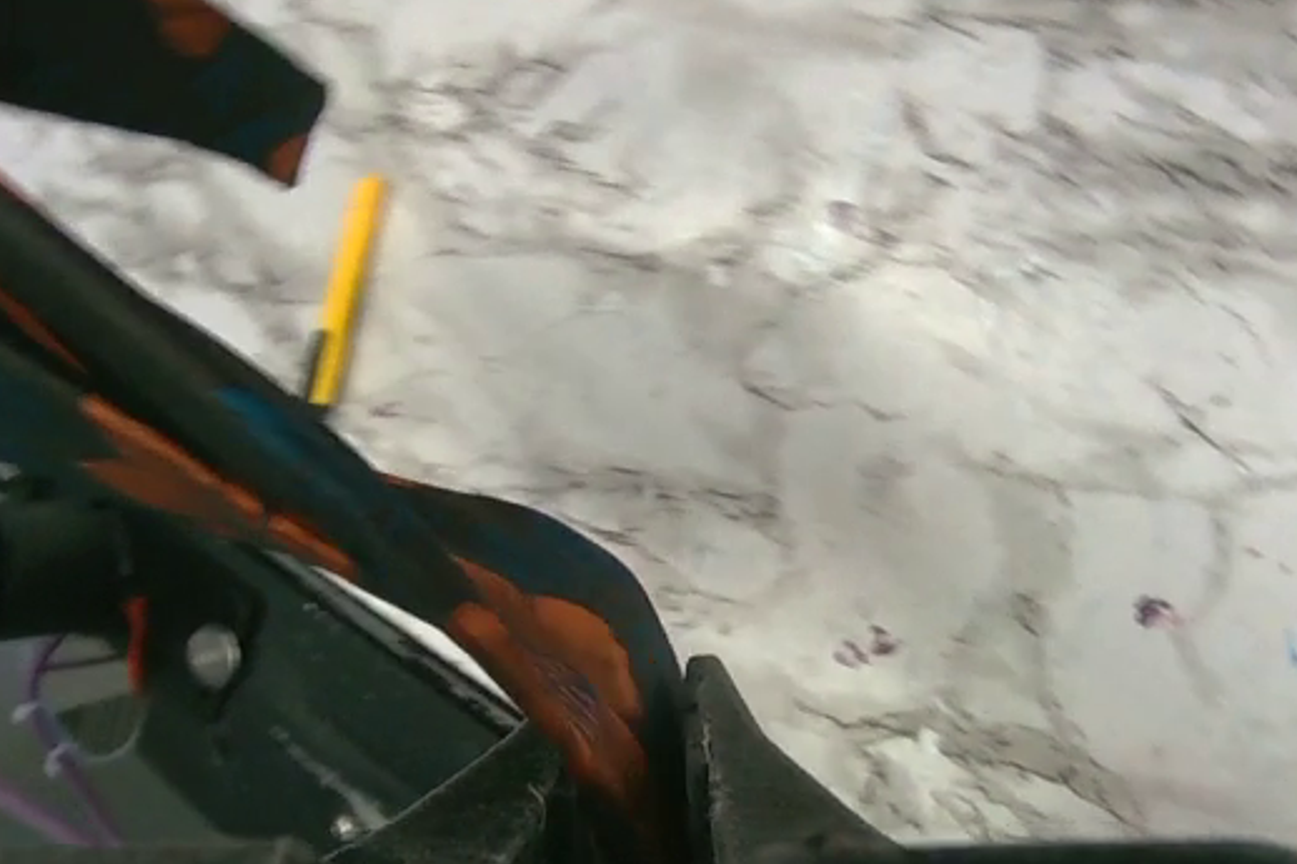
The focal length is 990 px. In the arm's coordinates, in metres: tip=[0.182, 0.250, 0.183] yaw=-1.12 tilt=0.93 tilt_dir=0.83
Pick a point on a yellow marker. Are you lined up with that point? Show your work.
Yellow marker: at (329, 344)
Spot straight below the gripper: (930, 597)
Offset right in the picture ~ -0.241 m
Offset up in the picture ~ 0.099 m
Picture right, in the arm's axes = (cos(yaw), sin(yaw)) = (cos(-1.12), sin(-1.12)) = (0.436, -0.900)
Picture up, in the arm's axes = (-sin(yaw), cos(yaw)) = (0.900, 0.436)
Move = offset right * picture right + offset up * picture up = -0.241 * (0.436, -0.900) + 0.099 * (0.900, 0.436) = (-0.016, 0.260) m
Target = tip + move = (0.182, 0.250) + (-0.016, 0.260) = (0.166, 0.510) m
Length of the move = sqrt((-0.016)**2 + 0.260**2) = 0.260 m
Lined up (within 0.02 m)? 0.260 >= 0.02, so no
